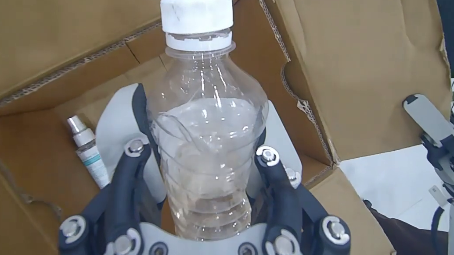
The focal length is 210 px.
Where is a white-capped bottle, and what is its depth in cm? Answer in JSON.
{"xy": [207, 111], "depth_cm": 9.3}
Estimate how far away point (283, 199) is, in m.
0.075
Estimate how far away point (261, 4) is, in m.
0.217
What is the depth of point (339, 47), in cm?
20.3
